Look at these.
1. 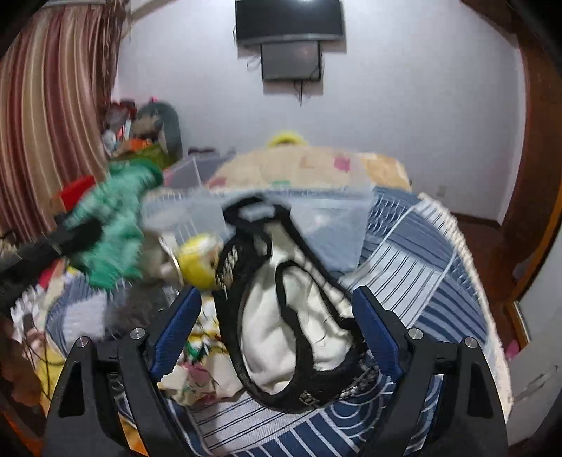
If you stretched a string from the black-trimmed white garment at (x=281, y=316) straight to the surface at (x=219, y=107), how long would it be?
Estimated: 1.698 metres.
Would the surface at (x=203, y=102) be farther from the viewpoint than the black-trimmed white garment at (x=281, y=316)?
Yes
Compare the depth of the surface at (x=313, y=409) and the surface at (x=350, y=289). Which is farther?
It's the surface at (x=350, y=289).
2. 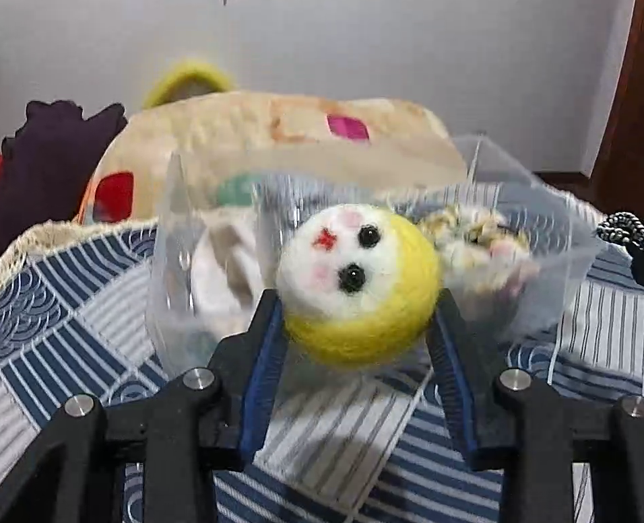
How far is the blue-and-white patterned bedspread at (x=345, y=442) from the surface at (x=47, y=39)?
roughly 1.644 metres
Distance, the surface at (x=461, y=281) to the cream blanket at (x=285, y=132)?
I get 0.593 metres.
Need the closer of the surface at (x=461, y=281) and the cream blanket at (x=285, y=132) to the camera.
The closer one is the surface at (x=461, y=281).
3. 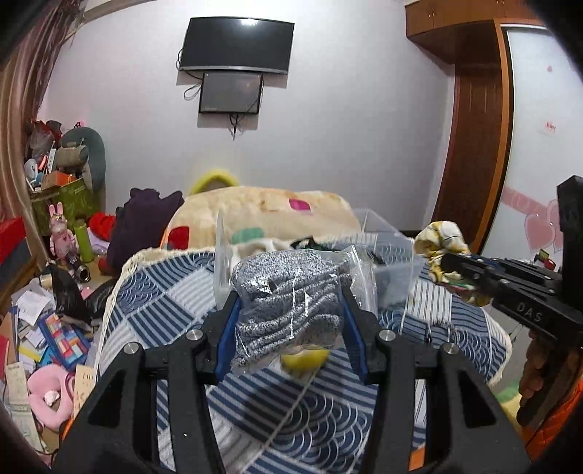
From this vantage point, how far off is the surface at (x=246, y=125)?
It's about 1.373 metres away.
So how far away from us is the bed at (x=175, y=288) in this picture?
Estimated at 0.276 metres.
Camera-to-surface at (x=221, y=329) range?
Looks like 0.079 metres.
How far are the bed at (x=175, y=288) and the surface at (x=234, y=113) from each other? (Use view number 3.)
About 1.377 metres.
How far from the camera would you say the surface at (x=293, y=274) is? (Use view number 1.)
Depth: 0.132 metres.
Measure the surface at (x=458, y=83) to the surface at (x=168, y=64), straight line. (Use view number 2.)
I'd say 1.209 metres.
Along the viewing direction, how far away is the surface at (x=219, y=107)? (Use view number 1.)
I'd estimate 1.417 metres.
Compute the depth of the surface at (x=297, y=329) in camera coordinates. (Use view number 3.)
Depth: 0.099 metres.
